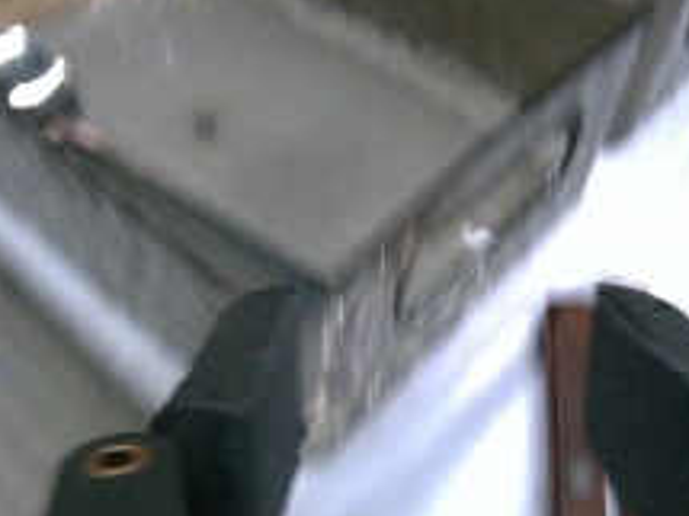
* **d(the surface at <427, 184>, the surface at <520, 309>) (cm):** 6.2
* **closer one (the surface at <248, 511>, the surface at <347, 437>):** surface at <248, 511>
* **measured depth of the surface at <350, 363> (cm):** 16.6
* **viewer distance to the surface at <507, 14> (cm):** 25.5
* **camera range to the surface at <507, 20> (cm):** 25.7
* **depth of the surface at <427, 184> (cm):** 26.0
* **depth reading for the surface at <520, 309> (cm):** 22.6
